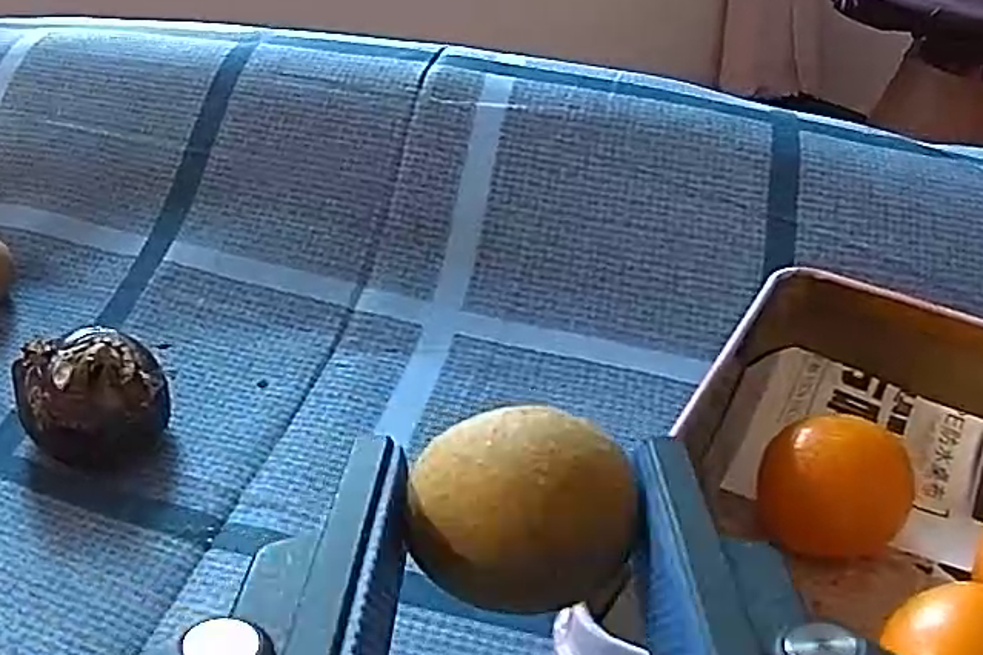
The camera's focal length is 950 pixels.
Q: Moving the center of a region of interest from the brown round fruit at (x=519, y=518) over to the dark dried round fruit at (x=93, y=394), is the horizontal move to the left or right?
A: left
Q: Turned a quarter turn counterclockwise, would the dark dried round fruit at (x=93, y=394) sit above the brown round fruit at (x=519, y=518) in the picture?
A: no
